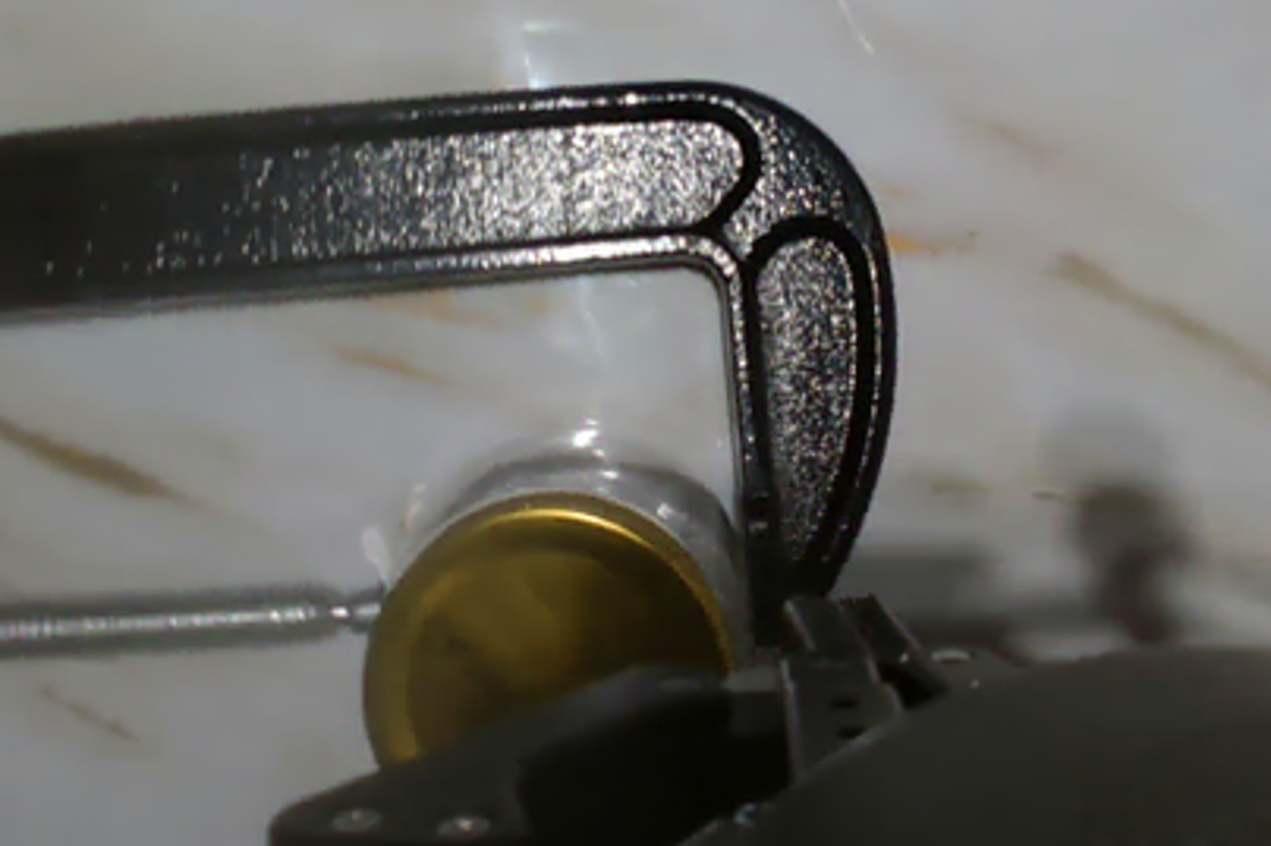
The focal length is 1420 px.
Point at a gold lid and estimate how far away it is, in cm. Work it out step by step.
Position in the image: (555, 595)
Endpoints: (366, 655), (693, 562)
Size in pixels = sqrt((693 - 366)^2 + (655 - 562)^2) = 340 px
True size: about 6.6 cm
Depth = focal length * true size / size in pixels = 1420 * 6.6 / 340 = 27.6 cm
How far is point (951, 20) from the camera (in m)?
0.363
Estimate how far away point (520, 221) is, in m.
0.353
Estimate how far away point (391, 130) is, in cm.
35.4
